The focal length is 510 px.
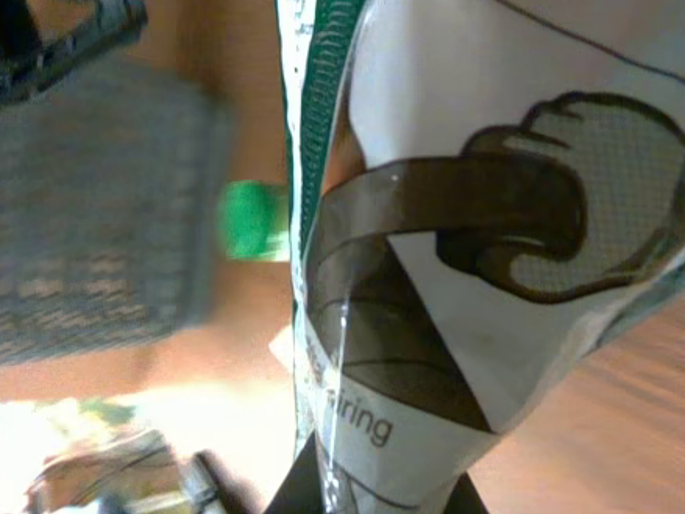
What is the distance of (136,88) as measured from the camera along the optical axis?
0.610 meters

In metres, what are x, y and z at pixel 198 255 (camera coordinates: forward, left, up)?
(0.715, 0.197, 0.002)

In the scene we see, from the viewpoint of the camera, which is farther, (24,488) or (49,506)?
(24,488)

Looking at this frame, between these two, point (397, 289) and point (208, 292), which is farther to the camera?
point (208, 292)

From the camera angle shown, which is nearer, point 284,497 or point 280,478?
point 284,497

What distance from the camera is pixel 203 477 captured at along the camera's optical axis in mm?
655

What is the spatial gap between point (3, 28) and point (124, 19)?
50mm

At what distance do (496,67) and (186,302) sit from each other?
715mm

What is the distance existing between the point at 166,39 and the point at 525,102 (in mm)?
989

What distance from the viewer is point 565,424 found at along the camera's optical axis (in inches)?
10.55

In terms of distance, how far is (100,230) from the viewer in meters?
0.622

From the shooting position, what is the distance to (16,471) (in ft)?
7.447

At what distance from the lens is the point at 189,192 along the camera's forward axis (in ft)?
2.234

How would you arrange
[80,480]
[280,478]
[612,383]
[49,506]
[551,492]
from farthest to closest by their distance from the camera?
[80,480] > [49,506] > [280,478] > [551,492] > [612,383]

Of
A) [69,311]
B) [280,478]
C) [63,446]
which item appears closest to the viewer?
[280,478]

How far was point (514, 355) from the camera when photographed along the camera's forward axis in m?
0.056

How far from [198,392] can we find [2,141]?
0.389 meters

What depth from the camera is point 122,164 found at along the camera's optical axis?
616 mm

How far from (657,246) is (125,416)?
254.9 centimetres

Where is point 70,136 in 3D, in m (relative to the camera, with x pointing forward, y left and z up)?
(0.574, 0.298, 0.133)

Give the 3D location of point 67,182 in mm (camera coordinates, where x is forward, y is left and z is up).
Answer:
(585, 308, 84)

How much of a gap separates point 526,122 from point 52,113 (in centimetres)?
61.9

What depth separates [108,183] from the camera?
0.612 meters
